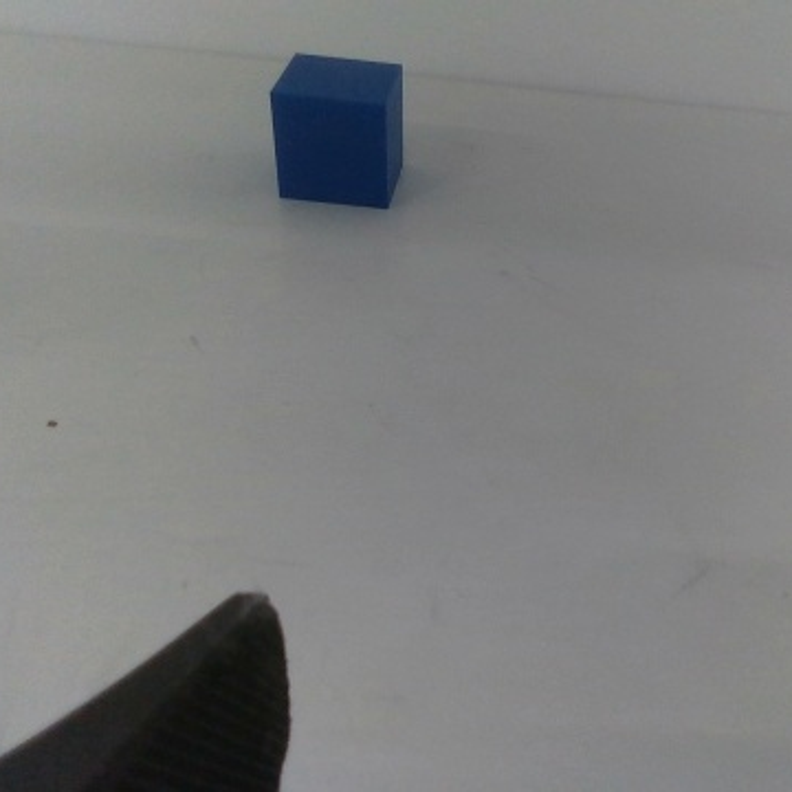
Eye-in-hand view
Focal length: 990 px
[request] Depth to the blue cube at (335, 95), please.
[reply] 0.441 m
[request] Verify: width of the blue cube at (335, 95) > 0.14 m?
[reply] No
